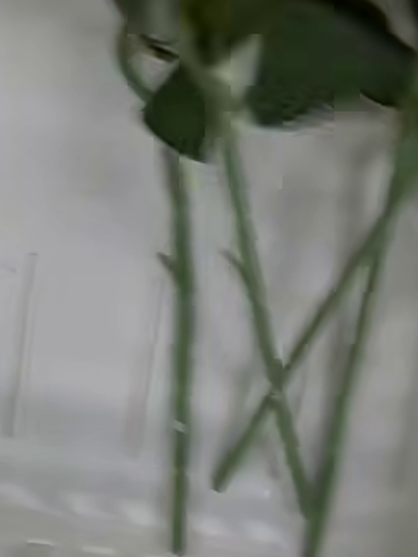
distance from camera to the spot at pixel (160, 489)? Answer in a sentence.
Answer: The distance from the camera to the spot at pixel (160, 489) comes out to 10.5 in.
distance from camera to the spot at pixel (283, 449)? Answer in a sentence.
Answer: The distance from the camera to the spot at pixel (283, 449) comes out to 10.4 in.
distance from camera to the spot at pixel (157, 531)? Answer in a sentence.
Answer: The distance from the camera to the spot at pixel (157, 531) comes out to 10.5 in.
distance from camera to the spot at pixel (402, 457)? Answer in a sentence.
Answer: The distance from the camera to the spot at pixel (402, 457) comes out to 10.5 in.
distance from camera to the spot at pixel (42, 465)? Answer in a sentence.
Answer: The distance from the camera to the spot at pixel (42, 465) comes out to 10.4 in.
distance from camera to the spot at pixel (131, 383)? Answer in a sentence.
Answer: The distance from the camera to the spot at pixel (131, 383) comes out to 10.1 in.
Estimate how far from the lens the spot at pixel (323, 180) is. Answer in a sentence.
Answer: The spot at pixel (323, 180) lies at roughly 9.5 in from the camera.
